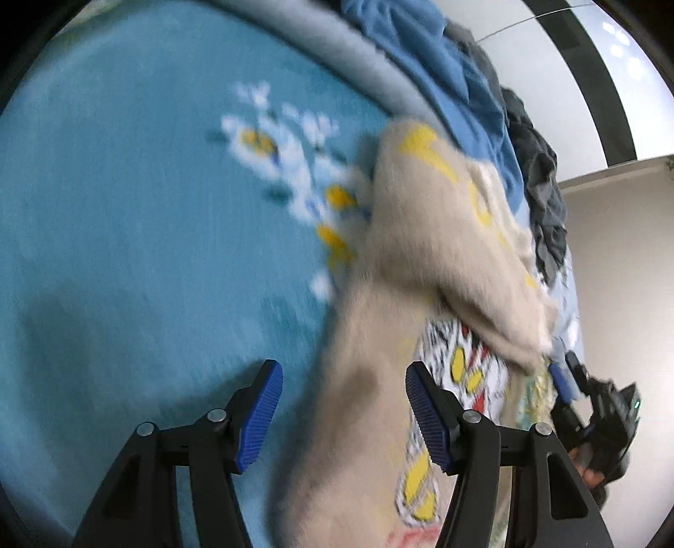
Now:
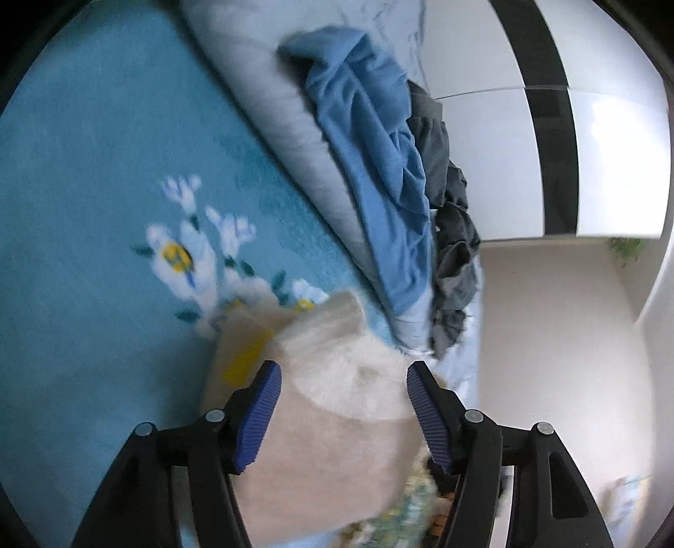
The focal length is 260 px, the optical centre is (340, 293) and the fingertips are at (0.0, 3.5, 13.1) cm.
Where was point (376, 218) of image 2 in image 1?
[456, 121]
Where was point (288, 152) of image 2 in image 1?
[350, 64]
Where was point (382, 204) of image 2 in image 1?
[456, 108]
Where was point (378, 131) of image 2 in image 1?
[425, 39]
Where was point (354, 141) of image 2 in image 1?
[408, 52]
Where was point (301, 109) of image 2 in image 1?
[347, 30]
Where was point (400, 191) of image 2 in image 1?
[467, 92]
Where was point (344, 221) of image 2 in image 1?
[426, 121]
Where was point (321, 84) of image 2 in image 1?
[357, 6]
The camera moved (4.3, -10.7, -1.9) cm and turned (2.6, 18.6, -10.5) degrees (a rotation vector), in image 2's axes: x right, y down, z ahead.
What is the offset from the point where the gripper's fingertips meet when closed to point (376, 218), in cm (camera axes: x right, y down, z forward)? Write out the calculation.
In image 1: (456, 121)
Lens distortion: too large to triangulate
Depth by eye ≈ 30.0 cm
Right of the camera ≈ 4.3 cm
Down from the camera ≈ -8.9 cm
From the fingertips = (right, down, depth) − fingertips = (4.3, -8.9, 30.0) − (0.0, 3.5, 13.1) = (4.3, -12.4, 16.9) cm
Between the fingers? no
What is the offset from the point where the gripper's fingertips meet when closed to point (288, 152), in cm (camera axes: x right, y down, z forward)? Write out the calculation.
In image 1: (350, 64)
Lens distortion: too large to triangulate
Depth by eye ≈ 22.0 cm
Right of the camera ≈ -5.0 cm
Down from the camera ≈ -13.5 cm
From the fingertips = (right, down, depth) − fingertips = (-5.0, -13.5, 22.0) − (0.0, 3.5, 13.1) = (-5.0, -17.0, 8.9) cm
Between the fingers? no
